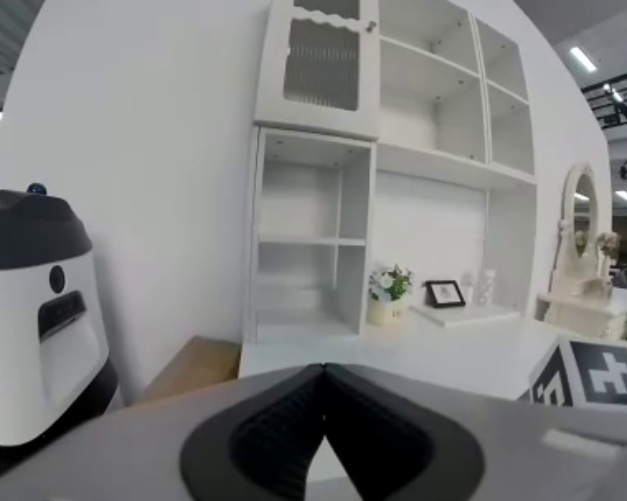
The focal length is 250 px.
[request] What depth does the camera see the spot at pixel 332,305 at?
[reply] Approx. 32.7in.
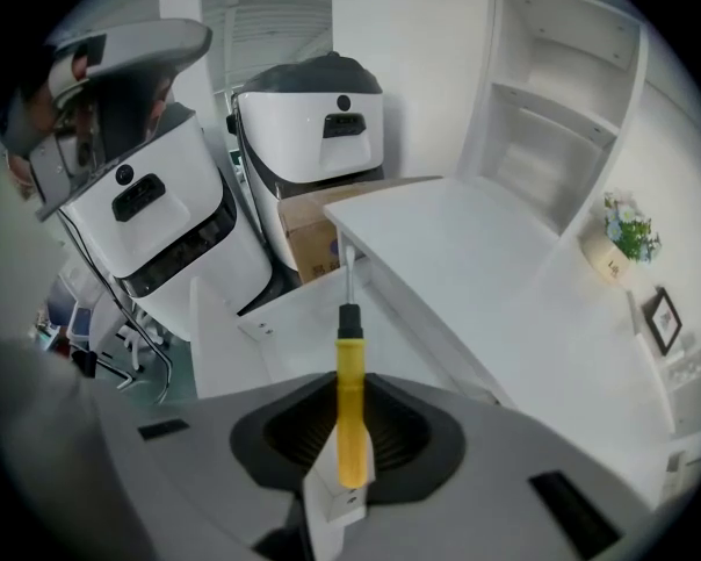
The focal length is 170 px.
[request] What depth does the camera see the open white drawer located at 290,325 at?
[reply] Approx. 13.7in.
